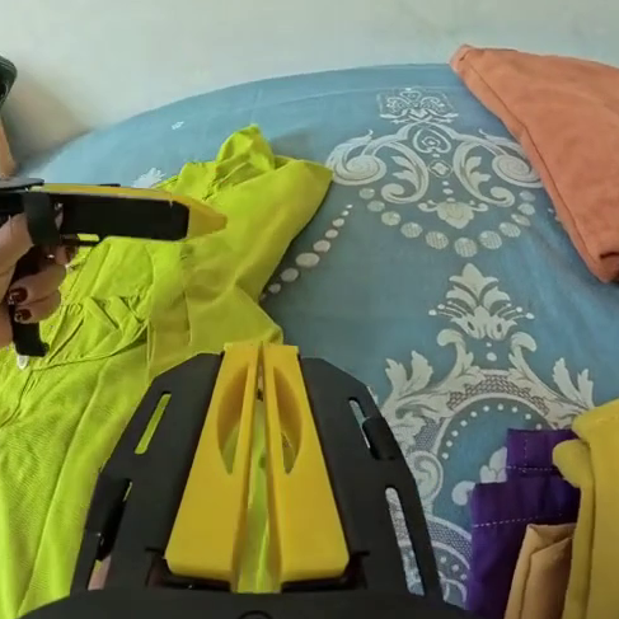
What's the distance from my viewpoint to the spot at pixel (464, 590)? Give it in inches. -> About 6.1 in
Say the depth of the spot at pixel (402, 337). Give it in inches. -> About 10.4 in
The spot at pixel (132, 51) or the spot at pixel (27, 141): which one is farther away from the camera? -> The spot at pixel (27, 141)
